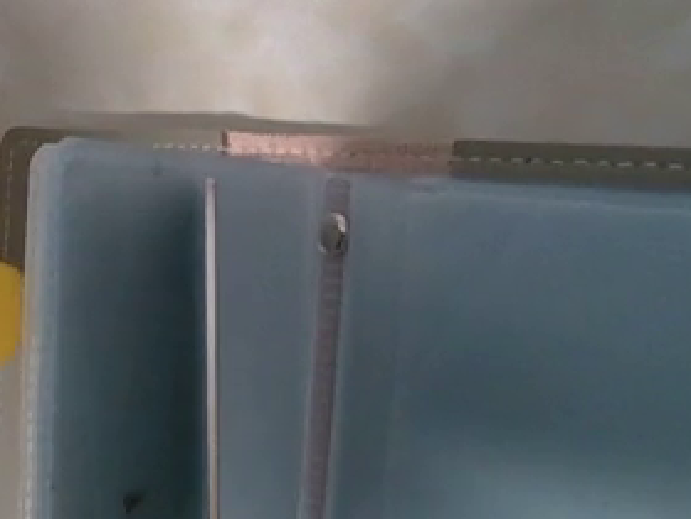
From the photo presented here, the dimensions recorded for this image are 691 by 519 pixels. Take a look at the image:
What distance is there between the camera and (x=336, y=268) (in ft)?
0.502

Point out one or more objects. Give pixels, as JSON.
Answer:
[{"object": "thin credit card", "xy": [213, 376]}]

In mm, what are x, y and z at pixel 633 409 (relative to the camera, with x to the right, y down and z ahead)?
(37, 19, 132)

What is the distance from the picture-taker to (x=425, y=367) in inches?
5.74

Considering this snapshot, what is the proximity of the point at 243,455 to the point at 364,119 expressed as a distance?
59 mm

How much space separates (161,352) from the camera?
118 millimetres

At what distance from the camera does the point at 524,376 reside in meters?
0.139

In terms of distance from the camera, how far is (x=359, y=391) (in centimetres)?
15.1

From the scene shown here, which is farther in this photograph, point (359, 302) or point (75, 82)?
point (75, 82)

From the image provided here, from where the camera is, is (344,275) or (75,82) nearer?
(344,275)

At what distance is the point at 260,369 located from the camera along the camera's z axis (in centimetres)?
13.9

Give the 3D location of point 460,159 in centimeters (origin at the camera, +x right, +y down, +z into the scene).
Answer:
(1.7, -1.5, 15.2)

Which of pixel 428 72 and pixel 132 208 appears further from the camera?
pixel 428 72

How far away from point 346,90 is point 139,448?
7.4 centimetres

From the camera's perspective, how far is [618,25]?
14.1cm

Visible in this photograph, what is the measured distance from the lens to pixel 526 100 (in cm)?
14.7

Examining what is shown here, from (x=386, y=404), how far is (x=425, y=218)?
28mm

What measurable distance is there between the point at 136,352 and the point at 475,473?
54 mm
